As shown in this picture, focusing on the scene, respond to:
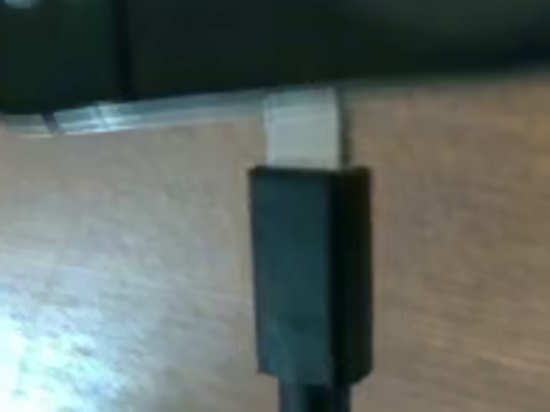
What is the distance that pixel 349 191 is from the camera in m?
0.081

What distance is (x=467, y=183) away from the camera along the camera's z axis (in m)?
0.266

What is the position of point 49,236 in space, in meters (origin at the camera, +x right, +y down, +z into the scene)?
(-0.085, 0.012, 0.348)

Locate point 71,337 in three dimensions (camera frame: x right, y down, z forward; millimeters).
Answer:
(-76, 50, 344)

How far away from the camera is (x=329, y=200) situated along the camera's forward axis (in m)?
0.081

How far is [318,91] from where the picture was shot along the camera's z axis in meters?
0.073

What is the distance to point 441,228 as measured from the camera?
0.270 metres

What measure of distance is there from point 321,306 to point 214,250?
0.751 feet

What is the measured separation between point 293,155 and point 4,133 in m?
0.296

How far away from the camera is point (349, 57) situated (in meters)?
0.071

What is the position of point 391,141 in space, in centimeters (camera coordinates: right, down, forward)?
(3.5, -1.9, 27.8)

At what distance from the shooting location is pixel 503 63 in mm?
66

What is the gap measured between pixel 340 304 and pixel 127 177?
0.831 ft

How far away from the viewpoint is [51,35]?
0.082 metres

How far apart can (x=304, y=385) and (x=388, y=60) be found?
0.108ft

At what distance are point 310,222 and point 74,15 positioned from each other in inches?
1.06

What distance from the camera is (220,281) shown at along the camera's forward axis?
309 mm
